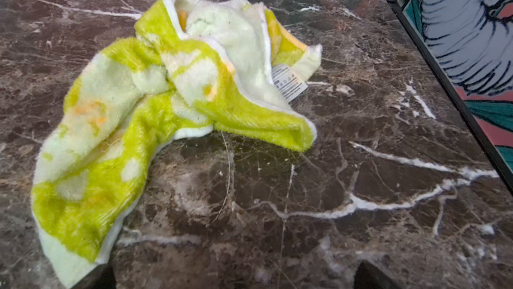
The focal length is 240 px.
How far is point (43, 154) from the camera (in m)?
0.140
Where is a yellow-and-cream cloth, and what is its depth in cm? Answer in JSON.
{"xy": [180, 81], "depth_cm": 15.9}
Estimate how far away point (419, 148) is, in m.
0.195
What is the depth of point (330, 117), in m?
0.204
